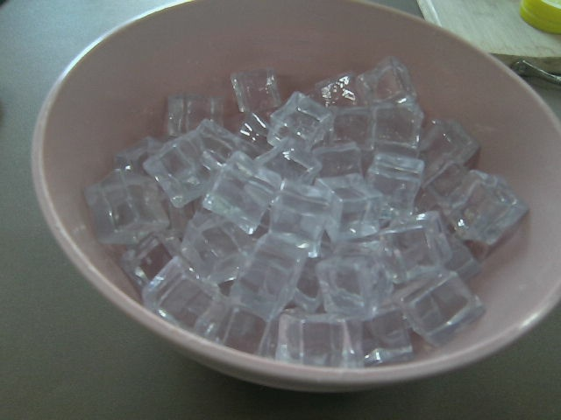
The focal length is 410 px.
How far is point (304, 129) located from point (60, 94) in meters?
0.112

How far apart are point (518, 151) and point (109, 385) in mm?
221

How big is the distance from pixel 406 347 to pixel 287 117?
124 millimetres

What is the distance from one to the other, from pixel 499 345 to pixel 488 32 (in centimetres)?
36.1

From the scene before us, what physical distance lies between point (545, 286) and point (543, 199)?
0.054 meters

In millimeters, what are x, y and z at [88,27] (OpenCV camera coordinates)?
(-169, -162, 356)

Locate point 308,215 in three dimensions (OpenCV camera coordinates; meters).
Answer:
(0.012, 0.001, 0.174)

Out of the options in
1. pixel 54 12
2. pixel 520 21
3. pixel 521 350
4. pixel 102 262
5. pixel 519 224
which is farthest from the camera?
pixel 520 21

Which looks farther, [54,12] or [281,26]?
[54,12]

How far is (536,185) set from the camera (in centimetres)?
18.4

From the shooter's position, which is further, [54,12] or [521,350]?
[54,12]

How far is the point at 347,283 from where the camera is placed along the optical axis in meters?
0.166

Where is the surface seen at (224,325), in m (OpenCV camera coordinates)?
(-0.022, 0.044, 0.157)

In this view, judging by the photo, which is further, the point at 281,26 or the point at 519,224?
the point at 281,26

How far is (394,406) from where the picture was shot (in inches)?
7.36

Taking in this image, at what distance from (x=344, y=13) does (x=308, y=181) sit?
105 mm

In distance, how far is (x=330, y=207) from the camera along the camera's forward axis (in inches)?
6.92

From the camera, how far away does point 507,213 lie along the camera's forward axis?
18.5 centimetres

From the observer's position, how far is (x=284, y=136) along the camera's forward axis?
21.1cm

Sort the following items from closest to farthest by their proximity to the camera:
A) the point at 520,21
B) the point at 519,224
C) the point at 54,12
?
the point at 519,224, the point at 54,12, the point at 520,21

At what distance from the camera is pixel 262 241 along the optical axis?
0.172m

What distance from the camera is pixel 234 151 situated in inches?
7.98

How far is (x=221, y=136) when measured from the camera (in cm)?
20.6
